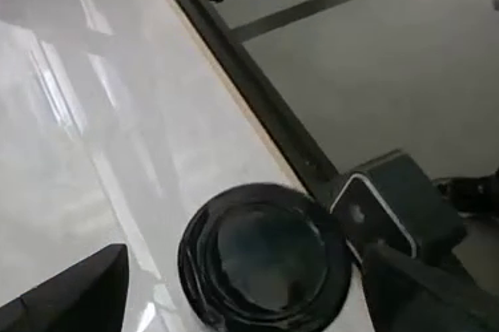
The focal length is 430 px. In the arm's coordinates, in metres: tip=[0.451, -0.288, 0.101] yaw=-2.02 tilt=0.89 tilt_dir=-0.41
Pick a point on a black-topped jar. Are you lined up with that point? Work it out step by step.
Black-topped jar: pixel (264, 267)
Spot straight below the gripper: (250, 270)
Error right in the picture ≈ 0.004 m
Error up in the picture ≈ 0.001 m
Picture right, in the arm's axes = (cos(yaw), sin(yaw)) = (cos(-2.02), sin(-2.02)) = (-0.434, -0.901)
Picture up, in the arm's axes = (-sin(yaw), cos(yaw)) = (0.901, -0.434)
Move = error right × picture right + error up × picture up = 0.004 × (-0.434, -0.901) + 0.001 × (0.901, -0.434) = (-0.001, -0.004) m
New position = tip + move = (0.451, -0.288) + (-0.001, -0.004) = (0.450, -0.292) m
Distance to move = √((-0.001)² + (-0.004)²) = 0.004 m
Lined up (within 0.02 m)? 0.004 < 0.02, so yes
